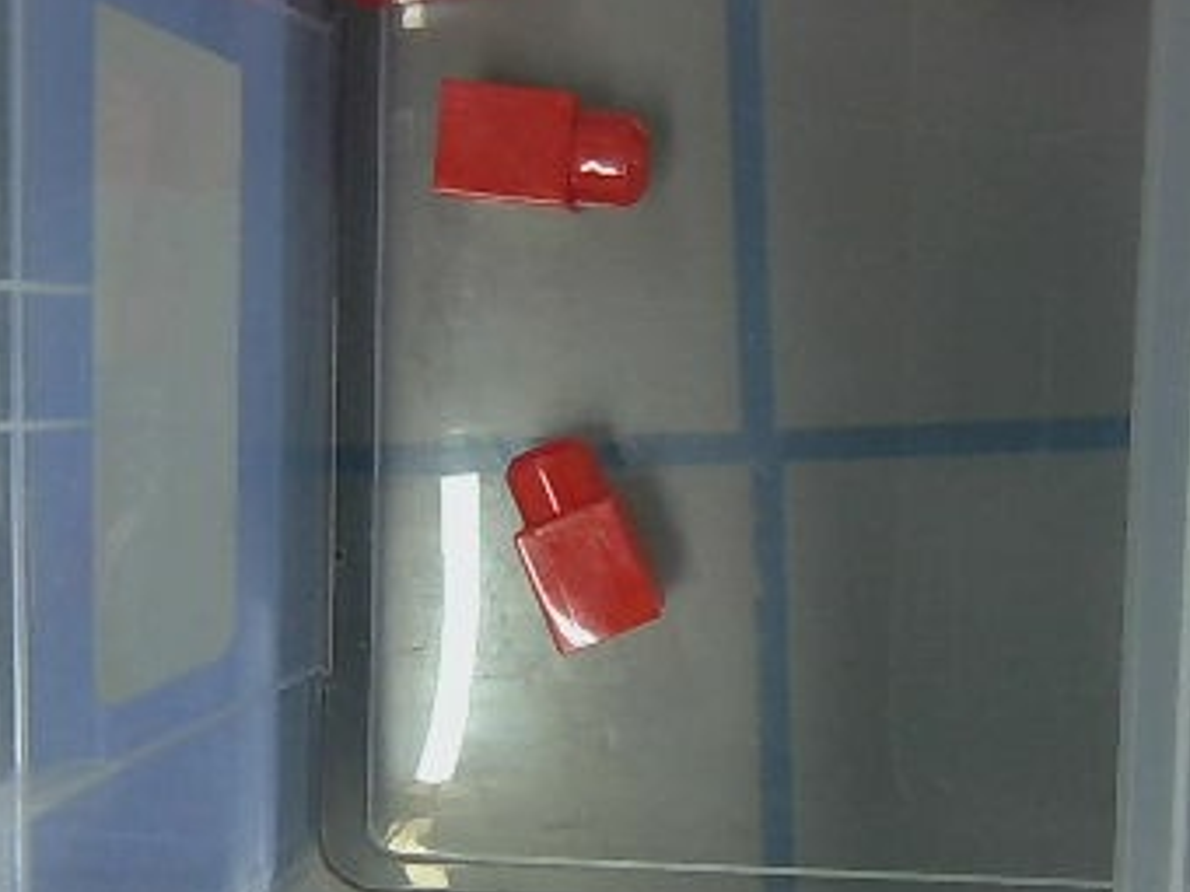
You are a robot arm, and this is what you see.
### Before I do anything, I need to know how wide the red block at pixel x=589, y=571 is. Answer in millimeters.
Close to 32 mm.

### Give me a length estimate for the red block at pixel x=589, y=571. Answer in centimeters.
Around 5.7 cm, longest side.

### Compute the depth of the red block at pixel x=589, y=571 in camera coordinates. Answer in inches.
17.8 in, roughly.

